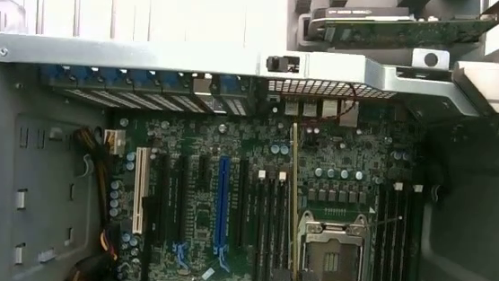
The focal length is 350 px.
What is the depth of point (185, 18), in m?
0.37
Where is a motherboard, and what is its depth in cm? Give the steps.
Position in the image: (204, 186)
Edge pixels: (119, 227), (407, 221)
Span in pixels = sqrt((407 - 119)^2 + (227 - 221)^2) = 288 px
Physical span ≈ 29.6 cm
Depth = focal length * physical span / span in pixels = 350 * 29.6 / 288 = 36.0 cm
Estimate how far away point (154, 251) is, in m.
0.36
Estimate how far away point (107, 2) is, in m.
0.37
